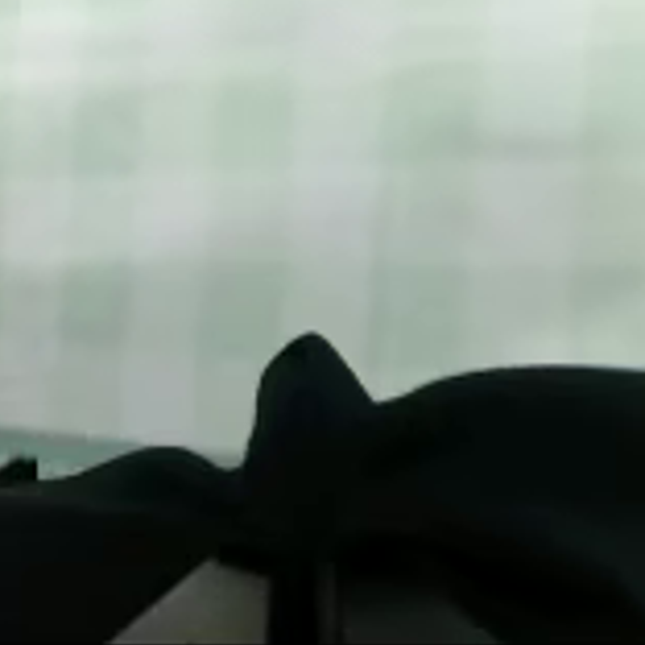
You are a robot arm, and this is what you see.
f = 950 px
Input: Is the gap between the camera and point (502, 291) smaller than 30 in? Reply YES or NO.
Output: YES
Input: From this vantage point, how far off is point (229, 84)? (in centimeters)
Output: 43.1 cm
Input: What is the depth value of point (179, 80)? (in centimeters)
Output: 44.2 cm
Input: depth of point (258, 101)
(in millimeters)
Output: 425 mm
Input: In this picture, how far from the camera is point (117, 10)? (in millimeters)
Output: 458 mm
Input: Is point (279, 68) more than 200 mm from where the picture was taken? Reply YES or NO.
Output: YES
